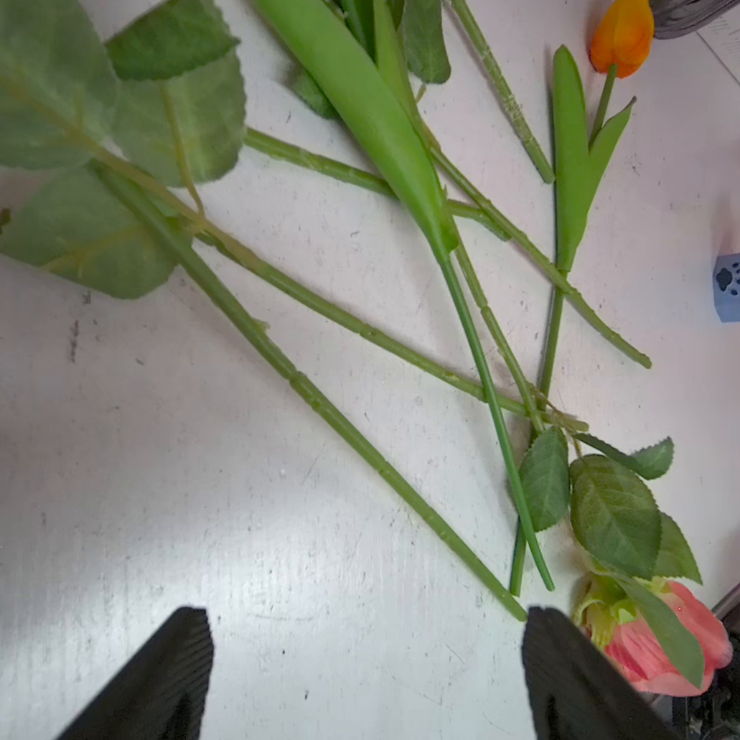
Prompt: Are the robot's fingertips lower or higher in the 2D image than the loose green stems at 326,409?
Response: Lower.

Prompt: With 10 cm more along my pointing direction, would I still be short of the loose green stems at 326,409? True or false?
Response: False.

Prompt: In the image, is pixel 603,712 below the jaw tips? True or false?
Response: True.

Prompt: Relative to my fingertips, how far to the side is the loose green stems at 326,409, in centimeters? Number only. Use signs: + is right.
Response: -1.3

